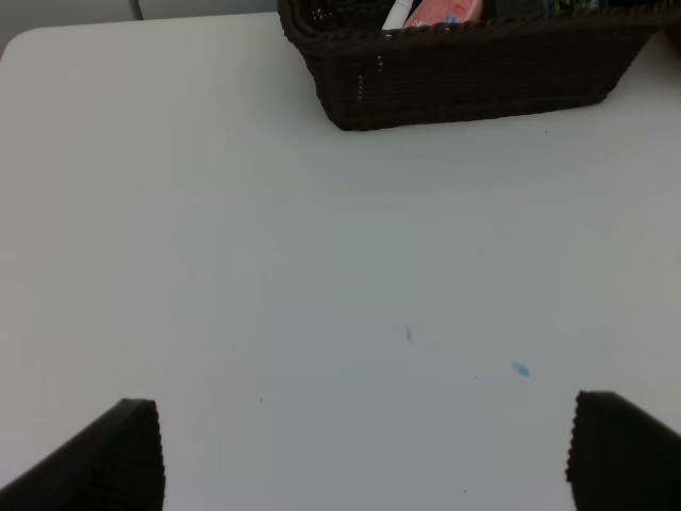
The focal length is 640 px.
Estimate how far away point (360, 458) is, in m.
0.39
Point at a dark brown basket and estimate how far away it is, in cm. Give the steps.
Position in the image: (467, 79)
Edge pixels: (306, 65), (630, 65)
Apparent size = 630 - 306 = 324 px
Physical size ≈ 25.1 cm
Distance = focal length × physical size / apparent size = 640 × 25.1 / 324 = 49.6 cm
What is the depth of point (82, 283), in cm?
47.4
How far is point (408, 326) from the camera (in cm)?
44.3
